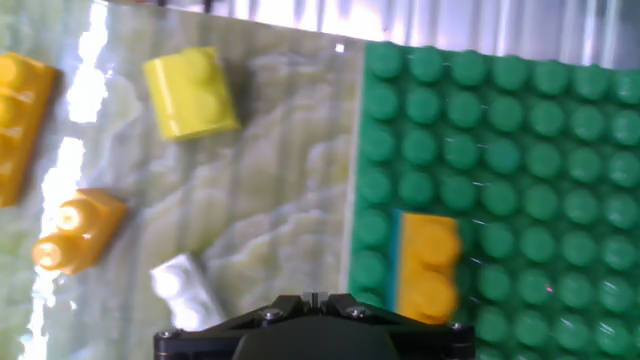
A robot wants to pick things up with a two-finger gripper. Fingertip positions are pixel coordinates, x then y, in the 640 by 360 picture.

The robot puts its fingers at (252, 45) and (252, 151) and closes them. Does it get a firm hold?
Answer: No

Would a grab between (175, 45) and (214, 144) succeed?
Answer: Yes

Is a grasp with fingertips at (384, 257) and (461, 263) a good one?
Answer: Yes

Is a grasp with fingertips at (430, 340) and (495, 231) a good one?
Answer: No

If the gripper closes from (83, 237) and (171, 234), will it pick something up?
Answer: No

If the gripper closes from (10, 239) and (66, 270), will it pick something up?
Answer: No

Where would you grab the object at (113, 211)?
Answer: [[52, 217], [108, 247]]

